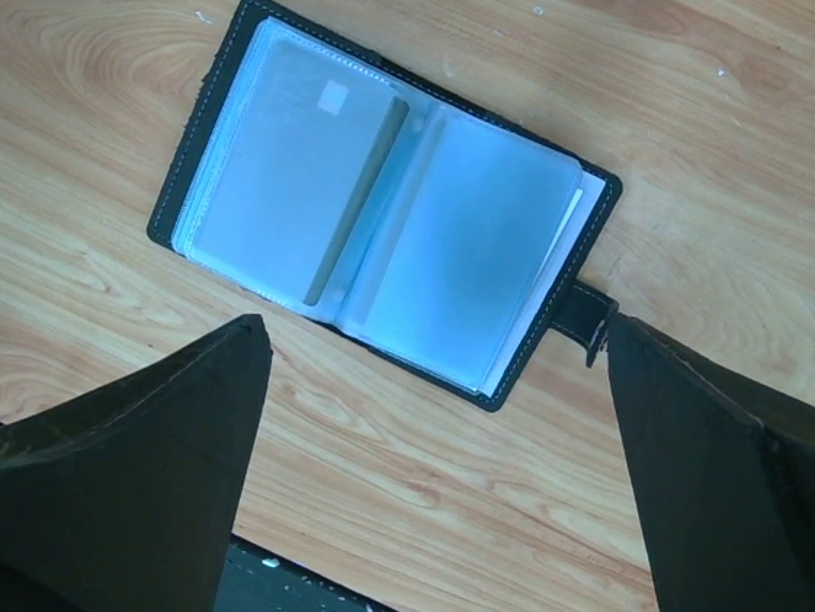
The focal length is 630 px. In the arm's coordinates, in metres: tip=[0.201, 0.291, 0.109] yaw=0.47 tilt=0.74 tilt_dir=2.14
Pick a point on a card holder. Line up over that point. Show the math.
Card holder: pixel (427, 183)
Going straight down, the gripper lands at: (446, 274)
Offset right in the picture ≈ -0.006 m
Offset up in the picture ≈ 0.034 m
Picture right, in the arm's axes = (cos(yaw), sin(yaw)) = (cos(0.47), sin(0.47)) = (0.892, 0.453)
Picture up, in the arm's axes = (-sin(yaw), cos(yaw)) = (-0.453, 0.892)
Move = offset right * picture right + offset up * picture up = -0.006 * (0.892, 0.453) + 0.034 * (-0.453, 0.892) = (-0.021, 0.028) m
Goal = tip + move = (0.201, 0.291) + (-0.021, 0.028) = (0.180, 0.319) m
Length of the move = sqrt((-0.021)^2 + 0.028^2) = 0.035 m
Lined up before the move (within 0.02 m)? 0.035 >= 0.02, so no
